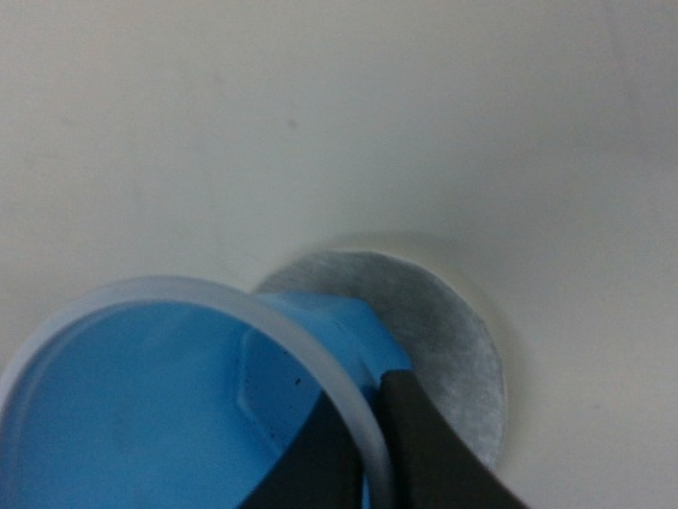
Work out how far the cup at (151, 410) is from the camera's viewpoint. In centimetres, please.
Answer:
15.8 centimetres
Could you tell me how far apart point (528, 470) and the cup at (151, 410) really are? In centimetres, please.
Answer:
10.3 centimetres
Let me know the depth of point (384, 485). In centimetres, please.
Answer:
9.4 centimetres
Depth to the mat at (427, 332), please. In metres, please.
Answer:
0.180 metres
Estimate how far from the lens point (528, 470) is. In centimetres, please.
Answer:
17.7 centimetres
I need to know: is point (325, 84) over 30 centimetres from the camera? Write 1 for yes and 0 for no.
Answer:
0
